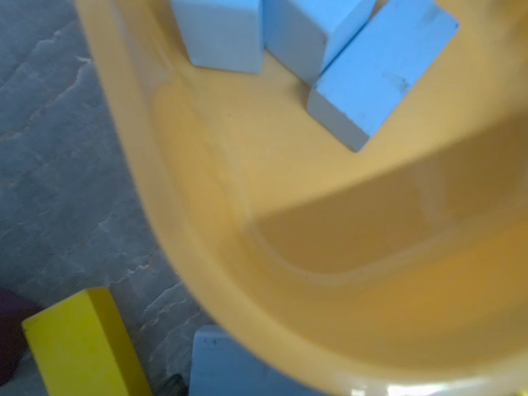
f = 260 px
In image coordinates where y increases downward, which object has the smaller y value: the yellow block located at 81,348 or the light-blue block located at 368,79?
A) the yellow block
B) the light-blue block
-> B)
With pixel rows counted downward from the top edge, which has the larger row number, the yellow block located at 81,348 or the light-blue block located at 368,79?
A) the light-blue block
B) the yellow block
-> B)
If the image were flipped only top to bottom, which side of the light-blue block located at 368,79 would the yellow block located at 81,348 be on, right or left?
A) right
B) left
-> B)
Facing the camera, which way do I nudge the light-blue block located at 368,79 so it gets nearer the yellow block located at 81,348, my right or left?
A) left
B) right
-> B)
